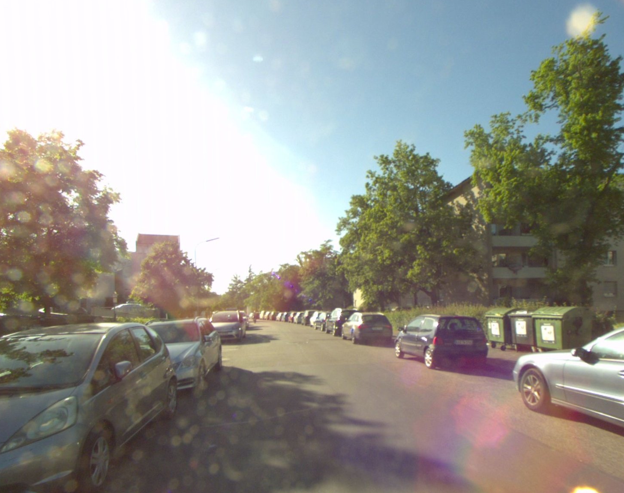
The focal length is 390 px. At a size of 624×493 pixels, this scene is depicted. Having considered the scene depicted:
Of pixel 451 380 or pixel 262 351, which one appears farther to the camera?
pixel 262 351

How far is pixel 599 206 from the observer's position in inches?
933

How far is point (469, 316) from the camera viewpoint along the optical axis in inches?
645

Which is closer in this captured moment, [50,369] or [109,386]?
[109,386]

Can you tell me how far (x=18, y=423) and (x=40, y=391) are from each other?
1.83 m

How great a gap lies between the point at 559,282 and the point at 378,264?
13887 mm

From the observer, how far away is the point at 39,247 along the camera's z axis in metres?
18.4

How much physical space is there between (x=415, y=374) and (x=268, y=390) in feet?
13.6

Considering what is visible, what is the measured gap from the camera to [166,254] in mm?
31705

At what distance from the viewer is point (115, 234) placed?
20.4 metres

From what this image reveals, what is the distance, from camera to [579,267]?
950 inches

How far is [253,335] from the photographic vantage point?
24.9 meters

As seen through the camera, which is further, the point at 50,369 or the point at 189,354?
the point at 189,354

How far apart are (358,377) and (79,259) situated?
1549 centimetres

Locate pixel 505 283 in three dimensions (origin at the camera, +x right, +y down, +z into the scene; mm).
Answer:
(17728, 3376, 34915)

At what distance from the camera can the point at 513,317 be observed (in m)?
12.1

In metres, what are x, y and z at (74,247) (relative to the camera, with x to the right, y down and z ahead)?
(-10.88, 0.14, 18.62)

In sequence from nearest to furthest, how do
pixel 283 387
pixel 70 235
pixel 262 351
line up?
1. pixel 283 387
2. pixel 262 351
3. pixel 70 235

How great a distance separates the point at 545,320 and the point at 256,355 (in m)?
9.76

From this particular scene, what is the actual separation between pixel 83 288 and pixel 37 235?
3.16 metres

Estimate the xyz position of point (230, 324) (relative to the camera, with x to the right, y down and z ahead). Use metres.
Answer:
(-4.19, 4.04, 20.01)

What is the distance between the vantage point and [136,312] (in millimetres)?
34898

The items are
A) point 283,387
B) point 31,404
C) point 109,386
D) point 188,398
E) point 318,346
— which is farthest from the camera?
point 318,346
